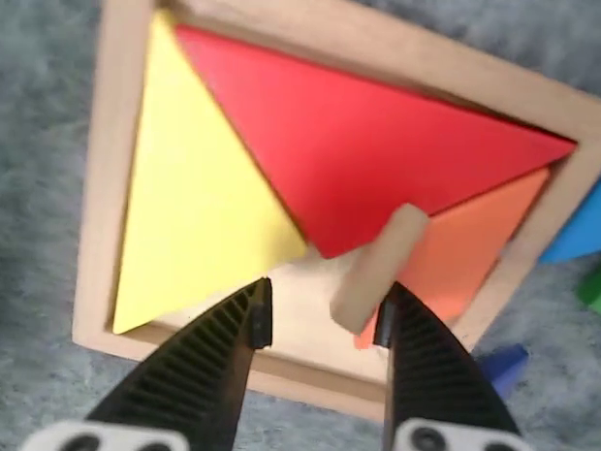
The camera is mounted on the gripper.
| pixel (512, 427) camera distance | 8 cm |
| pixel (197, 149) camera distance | 11 cm |
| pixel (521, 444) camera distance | 7 cm |
